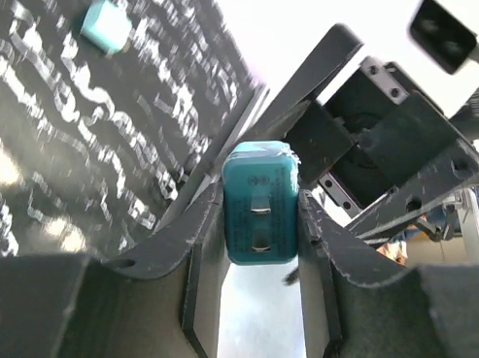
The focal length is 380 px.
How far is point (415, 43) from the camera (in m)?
0.236
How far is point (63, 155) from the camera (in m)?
0.381
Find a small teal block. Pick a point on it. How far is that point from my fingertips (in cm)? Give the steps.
Where the fingertips would meet: pixel (262, 195), depth ~ 14.9 cm
Small teal block: pixel (107, 26), depth ~ 43.2 cm
Ahead = object depth - fingertip depth = 43.2 - 14.9 = 28.3 cm
Right of the fingertips ~ -18.2 cm
Down from the fingertips ~ -15.7 cm
Straight-line distance = sqrt(ahead**2 + right**2 + down**2) = sqrt(28.3**2 + (-18.2)**2 + (-15.7)**2) = 37.1 cm
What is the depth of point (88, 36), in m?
0.436
